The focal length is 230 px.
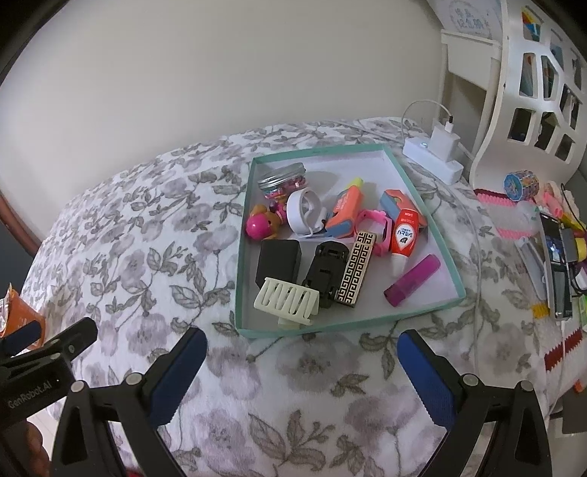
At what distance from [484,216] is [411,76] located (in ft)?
1.330

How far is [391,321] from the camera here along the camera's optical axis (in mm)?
209

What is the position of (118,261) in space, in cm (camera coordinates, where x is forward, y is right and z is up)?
(32.6, -30.8, -3.2)

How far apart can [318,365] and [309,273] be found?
92 mm

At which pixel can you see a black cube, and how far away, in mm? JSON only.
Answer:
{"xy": [279, 260], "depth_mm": 240}

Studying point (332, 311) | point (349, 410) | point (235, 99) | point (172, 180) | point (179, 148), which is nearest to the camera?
point (349, 410)

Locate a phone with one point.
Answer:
(557,260)

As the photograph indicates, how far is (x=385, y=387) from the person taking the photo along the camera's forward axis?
16.9cm

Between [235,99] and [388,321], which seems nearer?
[388,321]

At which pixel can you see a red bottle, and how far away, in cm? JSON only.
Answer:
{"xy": [402, 237], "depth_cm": 23.0}

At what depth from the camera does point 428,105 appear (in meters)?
0.477

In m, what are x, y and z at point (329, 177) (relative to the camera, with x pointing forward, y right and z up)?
(0.361, 0.056, 0.098)

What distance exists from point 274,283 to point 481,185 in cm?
40.6

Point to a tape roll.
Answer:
[521,183]

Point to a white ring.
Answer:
(305,212)

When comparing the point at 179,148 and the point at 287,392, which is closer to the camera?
the point at 287,392

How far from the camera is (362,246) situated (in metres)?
0.233

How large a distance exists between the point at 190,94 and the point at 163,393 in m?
0.627

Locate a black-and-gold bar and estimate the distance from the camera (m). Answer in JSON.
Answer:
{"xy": [355, 274], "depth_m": 0.222}

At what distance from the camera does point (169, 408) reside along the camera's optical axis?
60 millimetres

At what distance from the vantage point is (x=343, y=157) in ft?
1.259

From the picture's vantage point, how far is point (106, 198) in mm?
497

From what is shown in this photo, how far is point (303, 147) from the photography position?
1.431 ft
